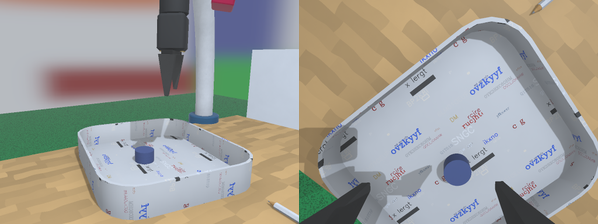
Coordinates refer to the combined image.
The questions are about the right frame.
### What depth would a depth sensor at the camera report for the spot at column 434, row 105 in centimeters? Tell me briefly.
26.7 cm or so.

### How far away from the viewer does the spot at column 475, row 20 sit in centimeters? Tell me briefly.
21.0 cm, roughly.

### How far away does the cylinder at column 456, row 170 sit from the point where this was shot in centimeters? Tell me briefly.
About 26.1 cm.

### How far from the camera would you say the tray at column 473, row 118 is in centimeters? Tell me briefly.
It's 27.1 cm away.

